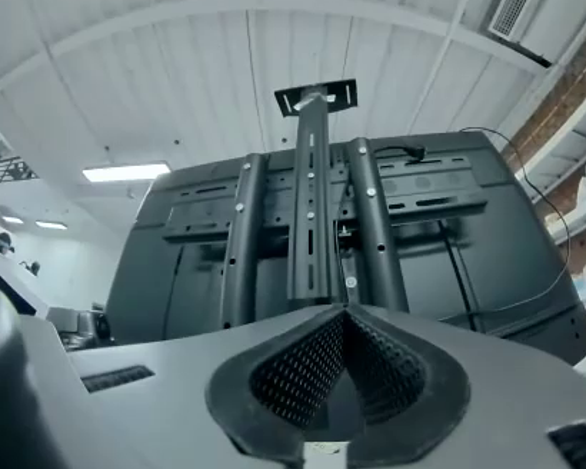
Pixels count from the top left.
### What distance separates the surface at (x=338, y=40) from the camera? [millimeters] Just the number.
1150

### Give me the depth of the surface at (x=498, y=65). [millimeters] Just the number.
942

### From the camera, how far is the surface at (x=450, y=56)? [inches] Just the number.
40.9

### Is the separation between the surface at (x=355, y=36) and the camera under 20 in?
No.

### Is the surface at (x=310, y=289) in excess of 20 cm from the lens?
Yes.

